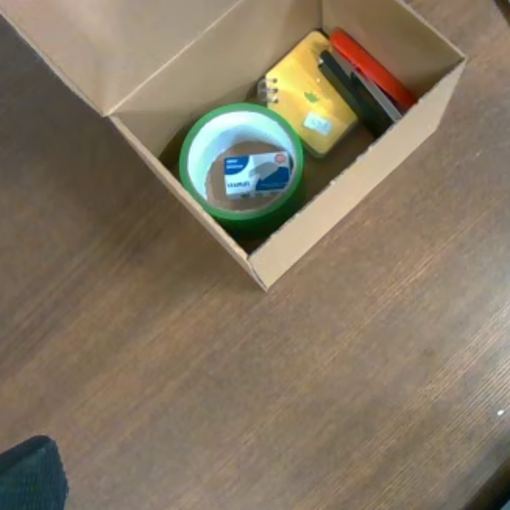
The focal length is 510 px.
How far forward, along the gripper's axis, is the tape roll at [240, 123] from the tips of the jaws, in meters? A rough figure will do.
0.33m

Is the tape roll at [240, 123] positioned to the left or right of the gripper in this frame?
Left

